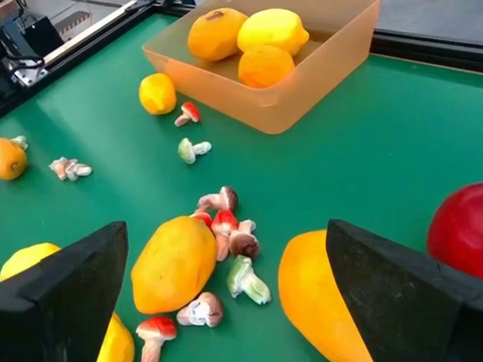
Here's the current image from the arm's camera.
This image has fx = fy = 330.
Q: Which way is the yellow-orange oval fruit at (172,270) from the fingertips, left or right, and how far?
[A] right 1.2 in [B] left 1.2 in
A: B
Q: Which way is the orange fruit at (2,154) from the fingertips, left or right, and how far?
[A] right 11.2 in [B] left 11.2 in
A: B
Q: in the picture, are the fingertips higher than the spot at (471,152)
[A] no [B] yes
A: A
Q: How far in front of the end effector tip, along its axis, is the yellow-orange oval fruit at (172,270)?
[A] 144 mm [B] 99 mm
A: B
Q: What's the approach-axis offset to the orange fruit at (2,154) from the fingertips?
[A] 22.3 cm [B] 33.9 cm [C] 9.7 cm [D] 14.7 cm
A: B
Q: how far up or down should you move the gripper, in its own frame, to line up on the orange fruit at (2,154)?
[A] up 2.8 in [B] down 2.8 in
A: B
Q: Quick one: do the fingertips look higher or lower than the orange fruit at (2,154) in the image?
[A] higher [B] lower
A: B
